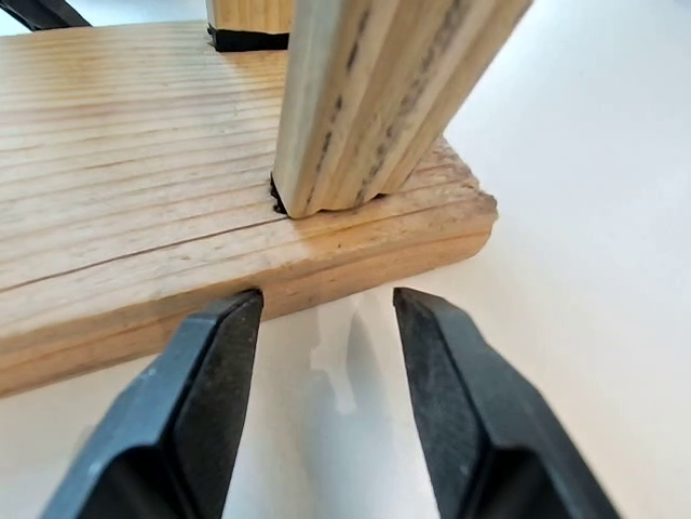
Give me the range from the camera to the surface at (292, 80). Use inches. 3.0
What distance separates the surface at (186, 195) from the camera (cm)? 10.3
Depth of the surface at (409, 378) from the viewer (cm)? 8.7
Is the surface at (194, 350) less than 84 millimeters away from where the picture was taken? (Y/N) Y
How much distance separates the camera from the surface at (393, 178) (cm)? 10.5
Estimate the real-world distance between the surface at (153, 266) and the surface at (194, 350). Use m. 0.037
